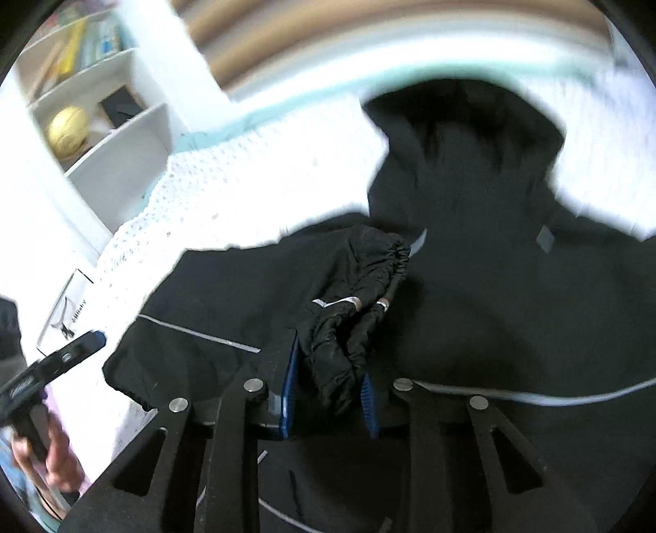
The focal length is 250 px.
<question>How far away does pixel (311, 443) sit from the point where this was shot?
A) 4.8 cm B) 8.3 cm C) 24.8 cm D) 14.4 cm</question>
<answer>D) 14.4 cm</answer>
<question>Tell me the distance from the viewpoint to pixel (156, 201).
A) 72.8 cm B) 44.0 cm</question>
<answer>A) 72.8 cm</answer>
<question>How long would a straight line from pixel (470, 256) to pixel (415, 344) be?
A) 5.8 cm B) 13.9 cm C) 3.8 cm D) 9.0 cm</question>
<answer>D) 9.0 cm</answer>
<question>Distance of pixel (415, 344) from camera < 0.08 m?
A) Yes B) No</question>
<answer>B) No</answer>
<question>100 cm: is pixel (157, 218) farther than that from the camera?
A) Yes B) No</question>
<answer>B) No</answer>
